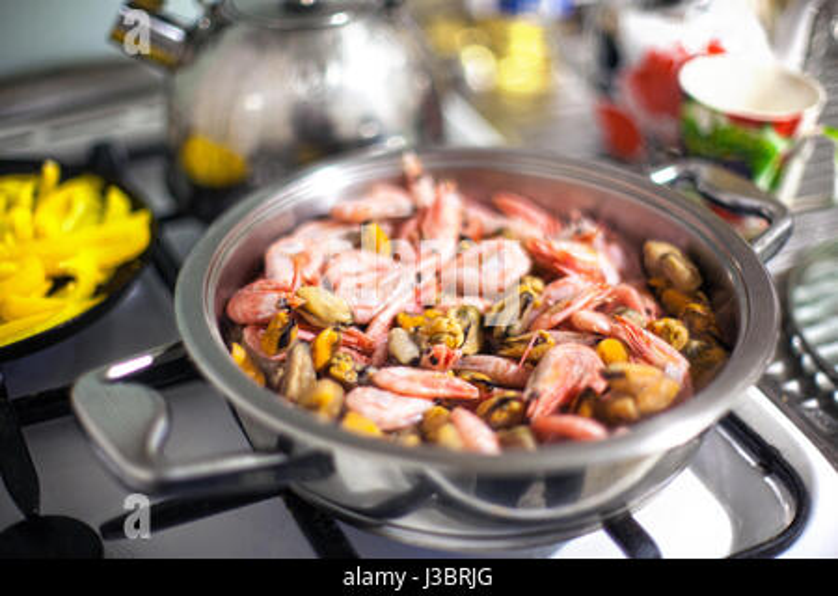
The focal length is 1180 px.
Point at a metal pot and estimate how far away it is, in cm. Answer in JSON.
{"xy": [436, 474], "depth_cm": 47.6}
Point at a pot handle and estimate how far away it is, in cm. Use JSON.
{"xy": [148, 431], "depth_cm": 49.1}
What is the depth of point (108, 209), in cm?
70.6
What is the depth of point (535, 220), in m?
0.664
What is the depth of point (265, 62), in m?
0.721
